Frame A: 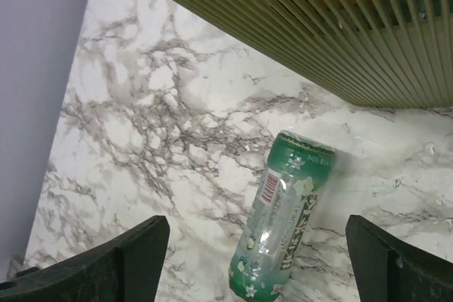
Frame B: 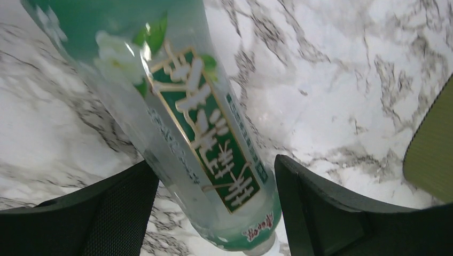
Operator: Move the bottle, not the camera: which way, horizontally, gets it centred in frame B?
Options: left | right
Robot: right
